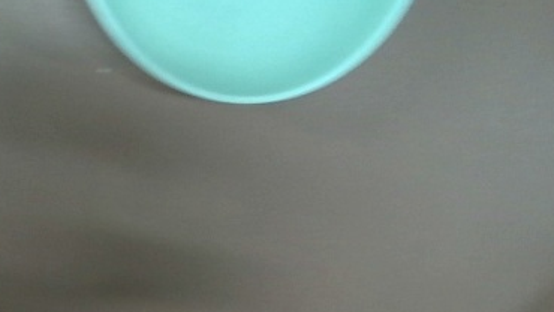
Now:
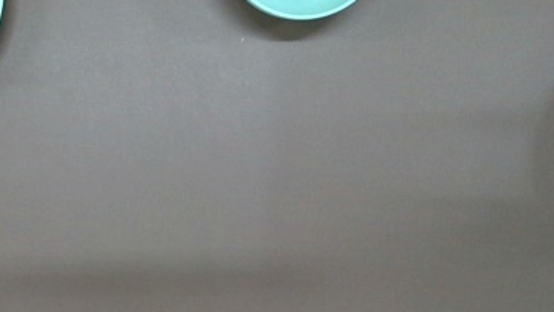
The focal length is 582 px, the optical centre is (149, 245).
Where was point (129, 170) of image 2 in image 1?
out of view
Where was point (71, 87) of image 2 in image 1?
out of view
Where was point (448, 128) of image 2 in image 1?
[384, 300]
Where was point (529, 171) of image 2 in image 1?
out of view
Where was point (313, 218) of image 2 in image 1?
out of view
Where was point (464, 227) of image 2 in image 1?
out of view
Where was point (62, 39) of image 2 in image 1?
out of view
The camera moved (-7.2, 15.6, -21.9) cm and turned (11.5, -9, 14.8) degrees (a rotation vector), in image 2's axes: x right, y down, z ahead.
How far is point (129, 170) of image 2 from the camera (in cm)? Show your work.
In image 1: out of view, so can't triangulate
Depth: about 52.5 cm
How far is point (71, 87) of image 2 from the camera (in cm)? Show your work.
In image 1: out of view, so can't triangulate
Depth: about 51.5 cm
